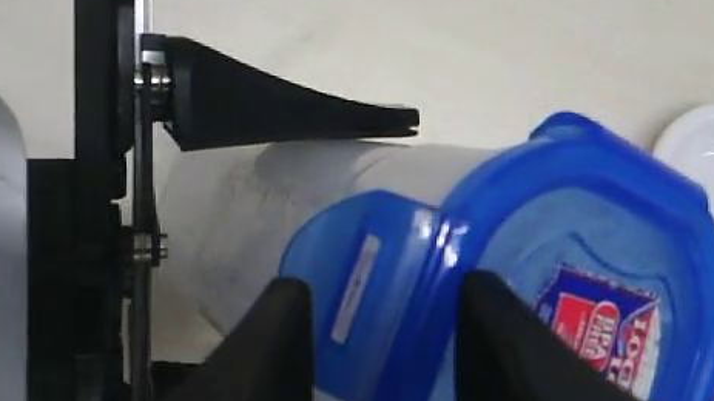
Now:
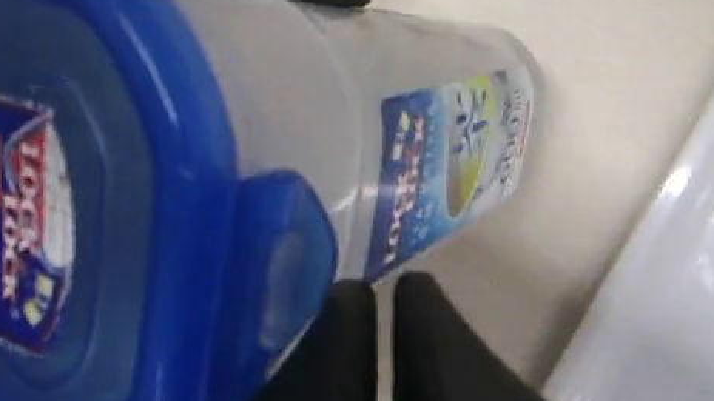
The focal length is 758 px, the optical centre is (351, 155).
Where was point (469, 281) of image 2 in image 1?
out of view
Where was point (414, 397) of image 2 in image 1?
on the gripper
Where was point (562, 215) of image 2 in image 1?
hidden
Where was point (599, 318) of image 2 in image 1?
out of view
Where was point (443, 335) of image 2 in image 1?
on the gripper
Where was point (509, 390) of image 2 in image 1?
on the gripper
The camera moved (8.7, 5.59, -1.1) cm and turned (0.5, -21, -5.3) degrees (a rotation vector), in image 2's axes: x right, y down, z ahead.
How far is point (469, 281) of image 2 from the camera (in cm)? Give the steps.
Match in image 1: out of view, so can't triangulate
Depth: about 25.2 cm
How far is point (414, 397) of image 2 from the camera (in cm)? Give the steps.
Match in image 1: it moves with the camera, so can't triangulate
Depth: about 8.8 cm
